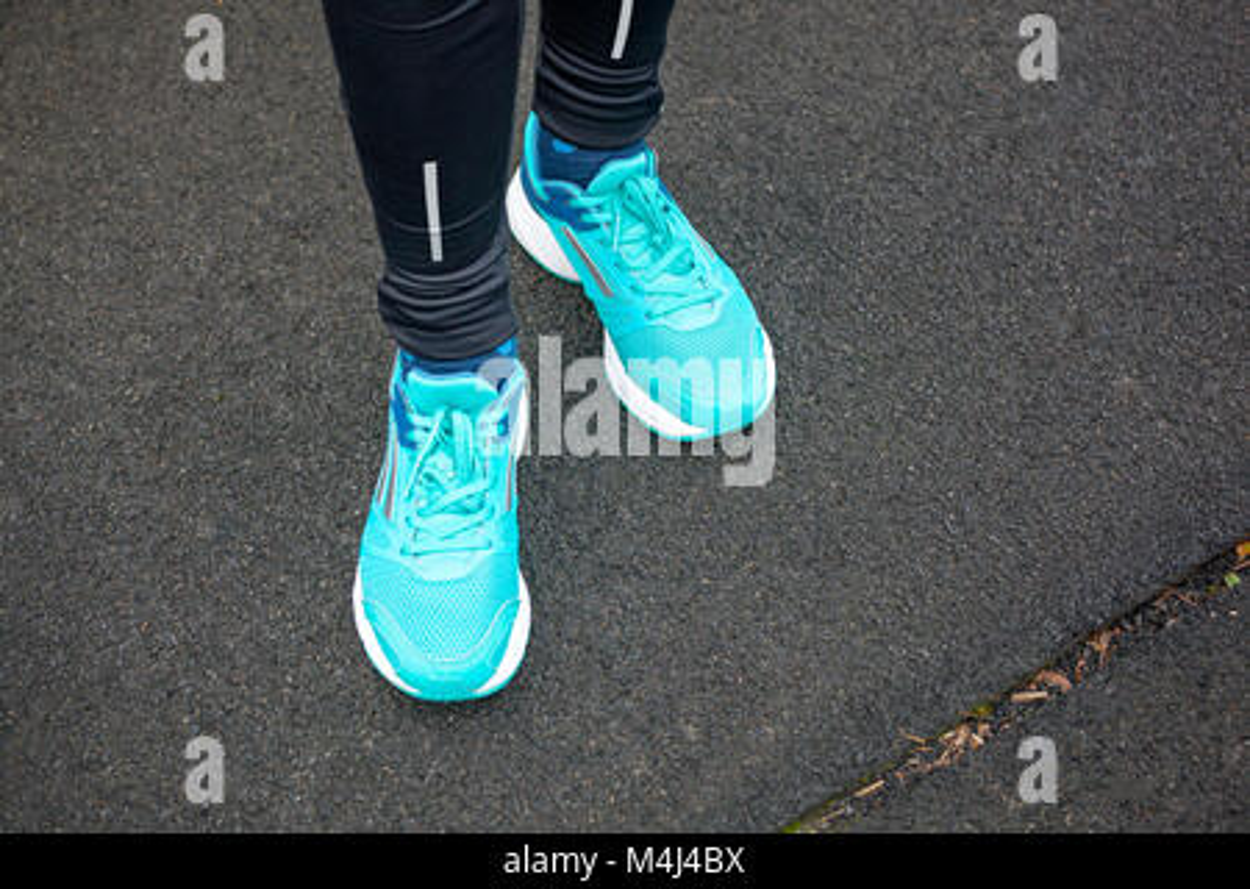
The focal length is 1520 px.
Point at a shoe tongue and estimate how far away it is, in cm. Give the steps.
Pixel: (451, 393)
Edges: (406, 393), (498, 393)
Size in pixels = 498 − 406 = 92 px
Physical size ≈ 5.0 cm
Distance = focal length × physical size / size in pixels = 1520 × 5.0 / 92 = 82.6 cm
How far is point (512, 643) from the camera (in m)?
0.859
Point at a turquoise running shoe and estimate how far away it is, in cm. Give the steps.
Pixel: (448, 534)
Edges: (434, 698), (459, 373)
Size in pixels = √((459 − 434)² + (698 − 373)²) = 326 px
Physical size ≈ 18.3 cm
Distance = focal length × physical size / size in pixels = 1520 × 18.3 / 326 = 85.3 cm
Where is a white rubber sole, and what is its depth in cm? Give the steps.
Pixel: (512, 637)
Edges: (412, 695), (529, 393)
Size in pixels = √((529 − 412)² + (695 − 393)²) = 324 px
Physical size ≈ 18.5 cm
Distance = focal length × physical size / size in pixels = 1520 × 18.5 / 324 = 86.8 cm
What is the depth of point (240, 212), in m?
1.020
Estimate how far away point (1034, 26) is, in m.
1.137
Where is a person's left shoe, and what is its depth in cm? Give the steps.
Pixel: (648, 293)
Edges: (526, 126), (745, 423)
Size in pixels = √((745 − 526)² + (423 − 126)²) = 369 px
Physical size ≈ 22.5 cm
Distance = focal length × physical size / size in pixels = 1520 × 22.5 / 369 = 92.7 cm
